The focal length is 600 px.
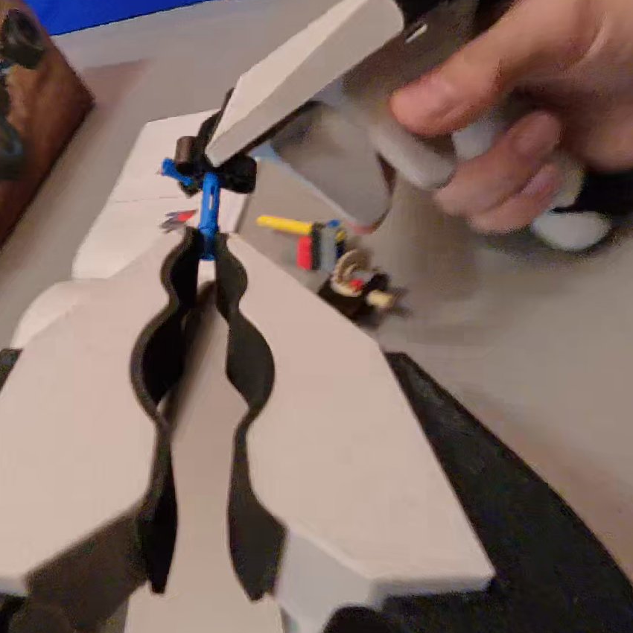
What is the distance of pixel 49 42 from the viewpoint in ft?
1.30

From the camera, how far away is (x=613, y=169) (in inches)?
9.43

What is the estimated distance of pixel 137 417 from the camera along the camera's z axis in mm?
81

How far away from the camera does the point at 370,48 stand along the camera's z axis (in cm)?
16.0

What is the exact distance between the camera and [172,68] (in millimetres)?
435

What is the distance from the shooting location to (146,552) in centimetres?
6.9

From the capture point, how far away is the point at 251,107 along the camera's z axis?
15.0 centimetres

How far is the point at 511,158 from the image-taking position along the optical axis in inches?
8.44

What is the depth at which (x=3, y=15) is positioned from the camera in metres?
0.36
